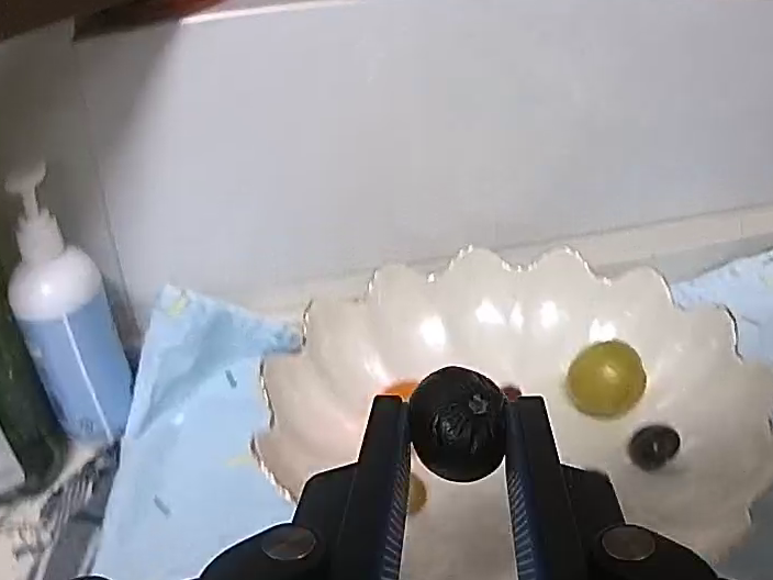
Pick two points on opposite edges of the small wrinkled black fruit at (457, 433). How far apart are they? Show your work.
Physical size ~ 2.2 cm
Edge pixels: (457, 367), (457, 482)
Size in pixels = 482 - 367 = 115 px
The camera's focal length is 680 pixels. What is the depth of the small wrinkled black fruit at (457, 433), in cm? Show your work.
Depth = focal length * physical size / size in pixels = 680 * 2.2 / 115 = 13.0 cm
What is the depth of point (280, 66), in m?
0.38
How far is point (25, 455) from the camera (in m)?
0.33
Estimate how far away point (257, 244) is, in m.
0.43
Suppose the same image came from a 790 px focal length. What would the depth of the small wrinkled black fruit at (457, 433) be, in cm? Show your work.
Depth = focal length * physical size / size in pixels = 790 * 2.2 / 115 = 15.1 cm
